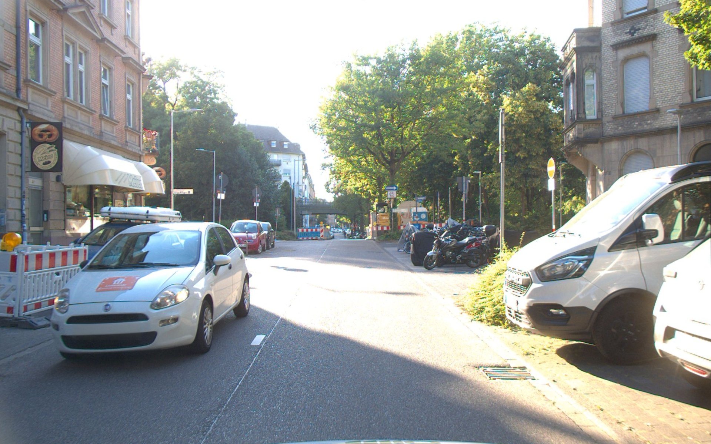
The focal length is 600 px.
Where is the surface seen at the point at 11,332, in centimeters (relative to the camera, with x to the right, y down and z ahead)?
(-515, 160, 880)

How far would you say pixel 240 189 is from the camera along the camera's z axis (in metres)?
57.0

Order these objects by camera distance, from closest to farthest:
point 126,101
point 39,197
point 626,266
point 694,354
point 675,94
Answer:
1. point 694,354
2. point 626,266
3. point 39,197
4. point 675,94
5. point 126,101

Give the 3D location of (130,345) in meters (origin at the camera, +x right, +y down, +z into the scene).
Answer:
(-2.50, 1.32, 6.47)

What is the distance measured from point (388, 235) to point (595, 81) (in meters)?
17.9

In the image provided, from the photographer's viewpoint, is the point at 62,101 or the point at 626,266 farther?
the point at 62,101

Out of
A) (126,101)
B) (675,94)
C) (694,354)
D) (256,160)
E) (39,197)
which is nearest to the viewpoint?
(694,354)

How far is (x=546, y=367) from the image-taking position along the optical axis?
6.25 metres

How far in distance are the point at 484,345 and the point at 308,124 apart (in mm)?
32272

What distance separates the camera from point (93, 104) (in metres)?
22.2

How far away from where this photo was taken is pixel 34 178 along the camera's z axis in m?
18.4

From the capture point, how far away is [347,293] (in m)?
12.4

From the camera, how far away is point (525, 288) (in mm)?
6990

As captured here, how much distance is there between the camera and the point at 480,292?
389 inches

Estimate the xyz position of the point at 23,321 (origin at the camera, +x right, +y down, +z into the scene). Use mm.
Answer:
(-5097, 1485, 9017)

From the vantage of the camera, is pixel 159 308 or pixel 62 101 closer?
pixel 159 308

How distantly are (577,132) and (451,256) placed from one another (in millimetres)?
10728

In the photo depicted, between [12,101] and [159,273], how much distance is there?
488 inches

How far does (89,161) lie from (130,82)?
7.37 metres

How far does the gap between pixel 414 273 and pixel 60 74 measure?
13.1 m

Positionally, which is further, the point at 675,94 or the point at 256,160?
the point at 256,160

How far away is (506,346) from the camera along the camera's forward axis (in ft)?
24.5

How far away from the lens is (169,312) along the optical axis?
6519 millimetres
